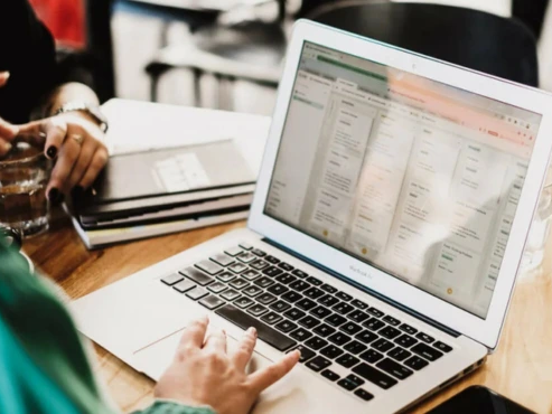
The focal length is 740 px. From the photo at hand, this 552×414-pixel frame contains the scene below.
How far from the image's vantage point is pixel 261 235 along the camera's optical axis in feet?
3.33

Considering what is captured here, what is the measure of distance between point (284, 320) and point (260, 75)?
5.49 ft

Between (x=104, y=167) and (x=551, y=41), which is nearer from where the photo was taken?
(x=104, y=167)

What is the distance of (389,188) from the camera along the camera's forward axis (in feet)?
2.91

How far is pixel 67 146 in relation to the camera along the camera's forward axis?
3.53ft

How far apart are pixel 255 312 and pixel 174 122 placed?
0.59 metres

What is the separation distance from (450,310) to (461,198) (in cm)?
13

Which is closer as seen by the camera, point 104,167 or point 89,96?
point 104,167

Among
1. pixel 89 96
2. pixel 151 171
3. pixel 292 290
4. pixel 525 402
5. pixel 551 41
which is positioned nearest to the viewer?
pixel 525 402

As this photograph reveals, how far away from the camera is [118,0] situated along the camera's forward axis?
2820 millimetres

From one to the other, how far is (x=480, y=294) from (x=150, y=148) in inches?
23.6

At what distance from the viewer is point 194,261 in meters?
0.97

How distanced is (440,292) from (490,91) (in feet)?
0.76

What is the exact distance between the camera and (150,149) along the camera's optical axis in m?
1.17

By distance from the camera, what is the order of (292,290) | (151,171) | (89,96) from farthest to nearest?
(89,96)
(151,171)
(292,290)

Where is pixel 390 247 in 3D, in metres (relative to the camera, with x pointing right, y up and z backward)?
(0.14, -0.05, -0.89)

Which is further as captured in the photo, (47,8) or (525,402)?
(47,8)

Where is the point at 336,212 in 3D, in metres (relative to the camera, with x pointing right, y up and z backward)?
(0.08, -0.01, -0.94)

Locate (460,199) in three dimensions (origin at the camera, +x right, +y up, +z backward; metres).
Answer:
(0.21, 0.01, -0.83)

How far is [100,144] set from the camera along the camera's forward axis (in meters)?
1.11

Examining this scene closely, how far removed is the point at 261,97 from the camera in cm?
306

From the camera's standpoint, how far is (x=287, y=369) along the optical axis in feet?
2.44

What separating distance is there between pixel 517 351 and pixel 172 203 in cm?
50
